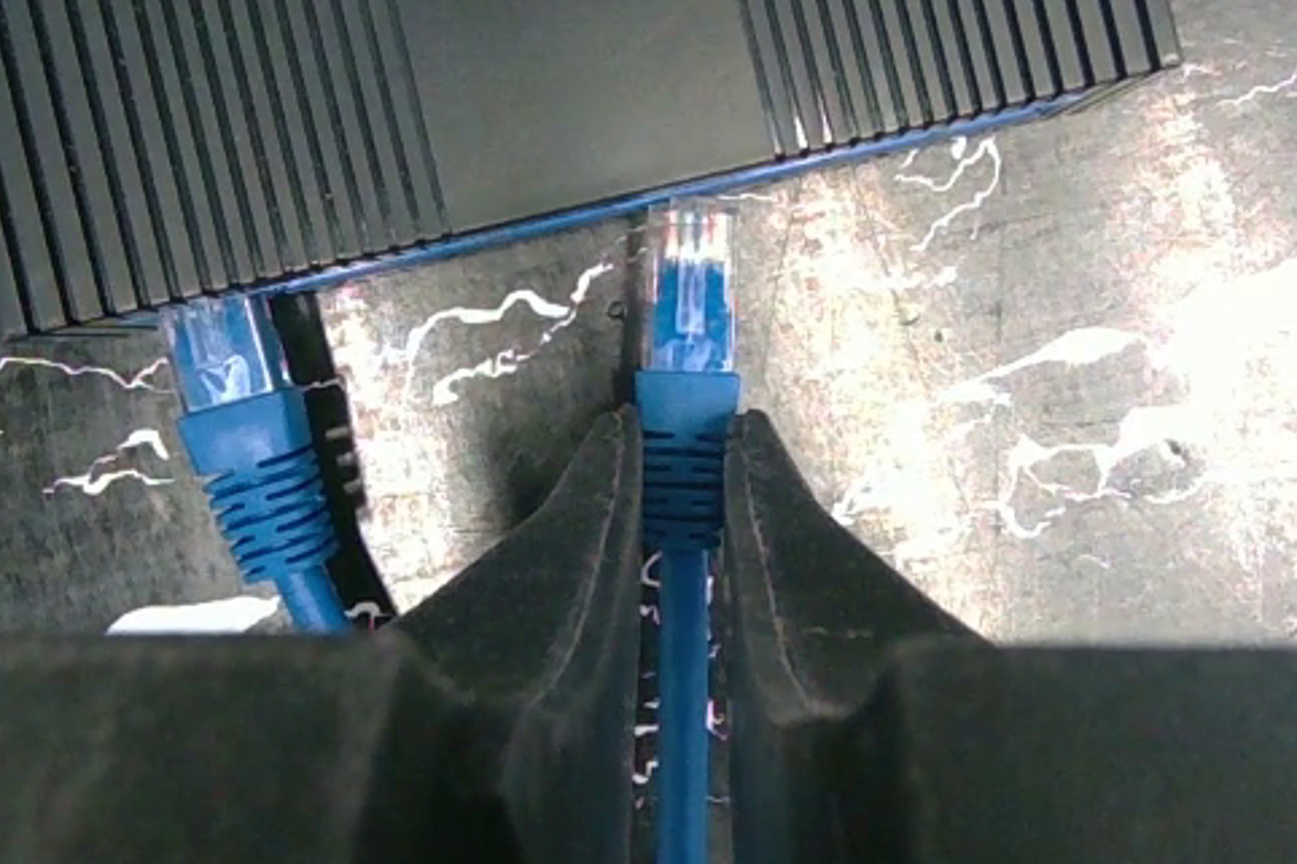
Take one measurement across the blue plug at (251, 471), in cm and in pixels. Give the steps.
Actual size ~ 1.3 cm
Opposite edges: (207, 483), (316, 454)
Apparent size = sqrt((316 - 207)**2 + (483 - 454)**2) = 113 px
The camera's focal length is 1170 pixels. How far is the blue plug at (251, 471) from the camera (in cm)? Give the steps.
Depth = focal length * actual size / apparent size = 1170 * 1.3 / 113 = 13.5 cm
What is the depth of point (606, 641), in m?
0.077
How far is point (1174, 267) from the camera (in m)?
0.166
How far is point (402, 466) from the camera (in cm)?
15.7
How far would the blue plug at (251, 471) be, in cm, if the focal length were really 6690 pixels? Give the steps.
Depth = focal length * actual size / apparent size = 6690 * 1.3 / 113 = 77.0 cm
